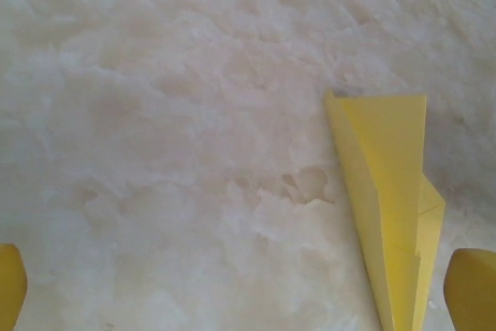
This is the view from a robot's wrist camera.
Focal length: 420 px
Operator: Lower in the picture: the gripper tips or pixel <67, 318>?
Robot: Pixel <67, 318> is lower in the picture.
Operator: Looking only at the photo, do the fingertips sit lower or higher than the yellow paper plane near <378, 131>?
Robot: In the photo, the fingertips appear lower than the yellow paper plane near <378, 131>.
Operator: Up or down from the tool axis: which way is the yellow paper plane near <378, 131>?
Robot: The gripper should go down.
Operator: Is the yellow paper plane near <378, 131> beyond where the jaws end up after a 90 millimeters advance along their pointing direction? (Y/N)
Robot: Y
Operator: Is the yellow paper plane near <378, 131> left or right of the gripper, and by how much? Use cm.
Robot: About 9.6 centimeters to the right, I think.
